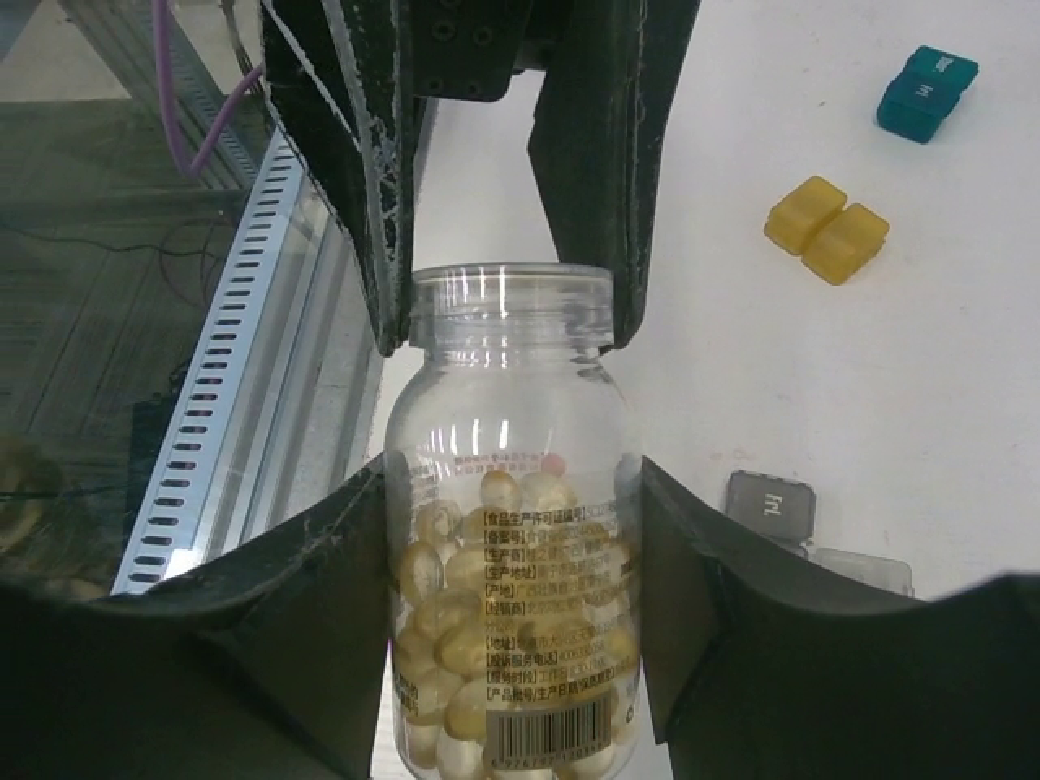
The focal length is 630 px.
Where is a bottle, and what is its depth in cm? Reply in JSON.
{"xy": [514, 459], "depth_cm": 10.6}
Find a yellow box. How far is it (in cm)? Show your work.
Pixel: (814, 203)
Opposite edges: (776, 242), (830, 184)
Apparent span = √((830 − 776)² + (242 − 184)²) = 79 px
Real span ≈ 4.4 cm
Depth = focal length × real span ÷ apparent span = 630 × 4.4 ÷ 79 = 35.1 cm
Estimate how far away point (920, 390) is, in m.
0.33
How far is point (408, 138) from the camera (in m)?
0.11
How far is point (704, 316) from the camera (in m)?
0.37
